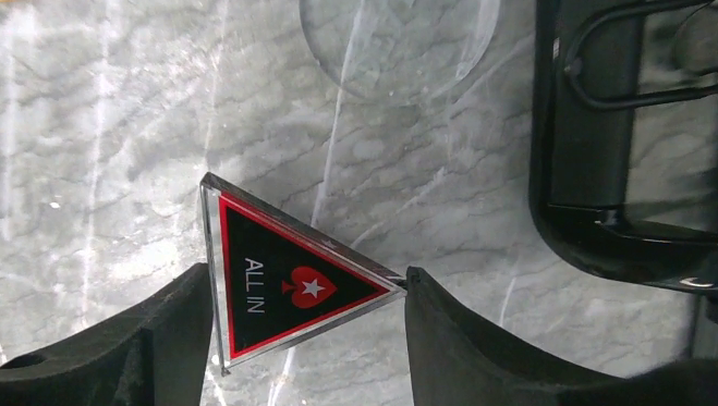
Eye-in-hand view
Input: Point (279, 222) is how far from point (193, 20)? Give it in centimeters.
Output: 6.7 centimetres
Input: Could you estimate how far point (595, 254) is from the camera? Give it in centimeters.
Output: 15.0 centimetres
Input: I'm wondering how far point (612, 51) is from point (595, 254). Give it in centimeters.
Output: 6.0 centimetres
Input: Depth estimate for point (398, 42), please. Give it in centimeters.
Output: 14.7 centimetres
Input: Say which is nearer to the lens: point (612, 51) or point (387, 179).
Output: point (612, 51)
Input: How far into the scene is point (193, 20), counting from the camera? Give it in centimeters.
Output: 14.2 centimetres
Input: Estimate the distance from the camera to point (279, 222). Give it in centimeters.
Output: 13.7 centimetres
